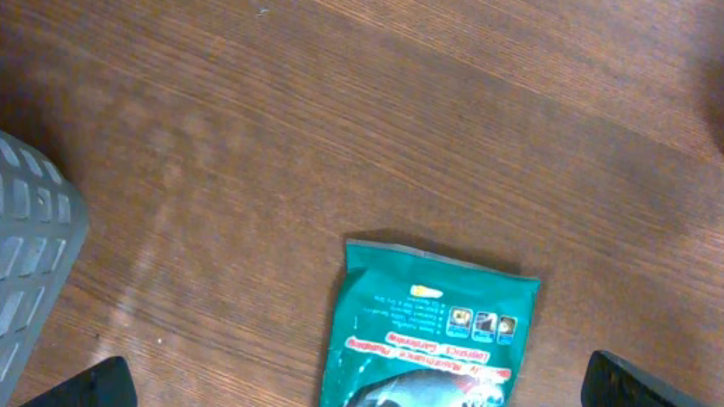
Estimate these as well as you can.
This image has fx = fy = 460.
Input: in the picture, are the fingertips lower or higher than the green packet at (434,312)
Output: The fingertips are lower in the picture.
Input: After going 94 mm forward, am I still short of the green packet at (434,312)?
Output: Yes
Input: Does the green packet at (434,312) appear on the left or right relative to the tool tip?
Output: Relative to the gripper, the green packet at (434,312) is on the right.
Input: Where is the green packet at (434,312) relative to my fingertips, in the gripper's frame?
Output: In gripper coordinates, the offset from the fingertips to the green packet at (434,312) is 50 mm to the right, 123 mm down and 183 mm forward.
